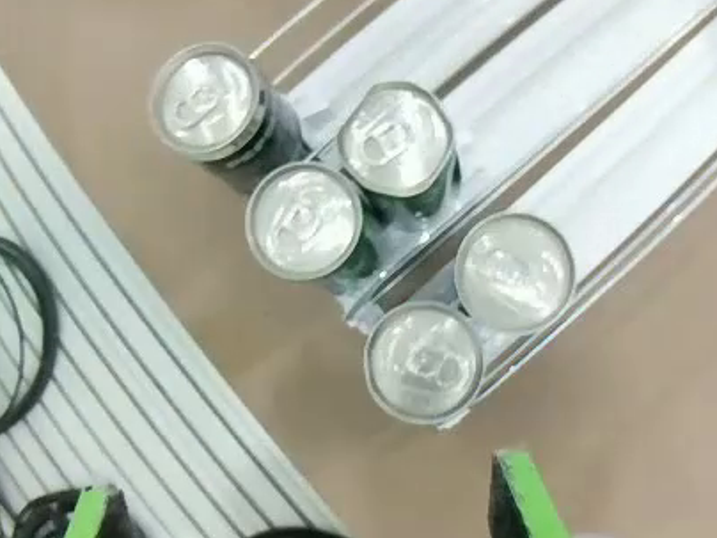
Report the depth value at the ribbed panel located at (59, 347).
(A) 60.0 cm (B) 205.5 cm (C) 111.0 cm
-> (A) 60.0 cm
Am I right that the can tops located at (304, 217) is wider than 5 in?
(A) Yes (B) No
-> (B) No
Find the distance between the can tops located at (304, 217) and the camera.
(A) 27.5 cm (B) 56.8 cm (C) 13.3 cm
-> (A) 27.5 cm
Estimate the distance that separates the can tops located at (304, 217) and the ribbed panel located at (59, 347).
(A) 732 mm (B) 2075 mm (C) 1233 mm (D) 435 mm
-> (D) 435 mm
